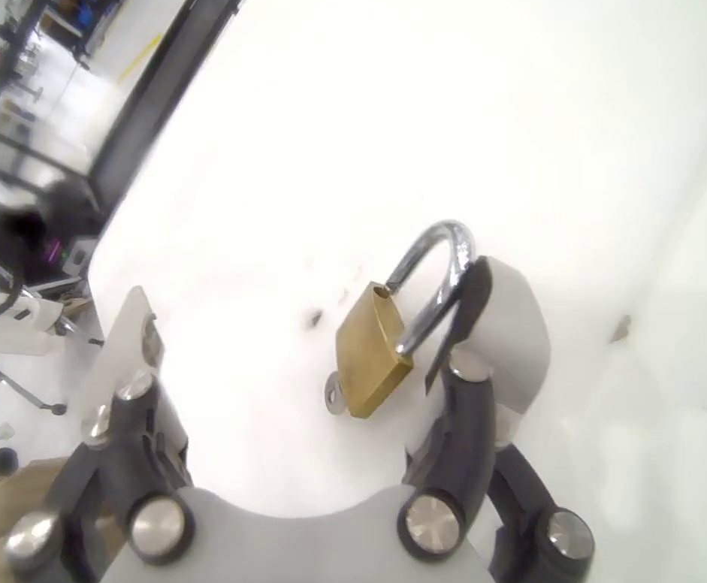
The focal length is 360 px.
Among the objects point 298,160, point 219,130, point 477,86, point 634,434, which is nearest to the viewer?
point 634,434

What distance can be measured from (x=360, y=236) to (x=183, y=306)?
15.3cm

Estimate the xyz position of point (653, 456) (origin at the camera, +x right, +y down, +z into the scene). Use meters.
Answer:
(0.090, 0.050, 0.115)

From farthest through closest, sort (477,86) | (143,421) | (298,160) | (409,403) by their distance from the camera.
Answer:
(298,160)
(477,86)
(409,403)
(143,421)

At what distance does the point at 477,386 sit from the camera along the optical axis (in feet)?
0.262

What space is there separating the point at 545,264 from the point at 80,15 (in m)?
3.748

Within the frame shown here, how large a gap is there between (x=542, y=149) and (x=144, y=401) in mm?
171

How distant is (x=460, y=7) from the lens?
199 millimetres

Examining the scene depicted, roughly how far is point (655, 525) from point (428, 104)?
0.641 feet

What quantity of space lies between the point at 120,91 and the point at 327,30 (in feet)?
9.118

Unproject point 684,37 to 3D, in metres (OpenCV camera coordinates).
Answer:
(0.125, -0.095, 0.135)

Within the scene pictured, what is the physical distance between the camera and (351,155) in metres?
0.217

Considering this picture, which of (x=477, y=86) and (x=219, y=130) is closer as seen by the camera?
(x=477, y=86)

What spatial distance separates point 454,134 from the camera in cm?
18.1

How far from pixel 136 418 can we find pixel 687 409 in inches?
6.00

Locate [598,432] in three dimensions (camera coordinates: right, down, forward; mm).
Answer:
(79, 46, 124)

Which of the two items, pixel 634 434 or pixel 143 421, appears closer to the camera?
pixel 143 421

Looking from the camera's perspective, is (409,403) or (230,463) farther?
(230,463)

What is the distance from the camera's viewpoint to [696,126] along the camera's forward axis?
0.127 meters

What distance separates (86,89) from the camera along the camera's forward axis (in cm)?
237.2

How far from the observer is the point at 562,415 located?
0.427 feet

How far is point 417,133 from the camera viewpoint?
19.4cm

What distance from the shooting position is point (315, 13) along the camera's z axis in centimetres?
28.1
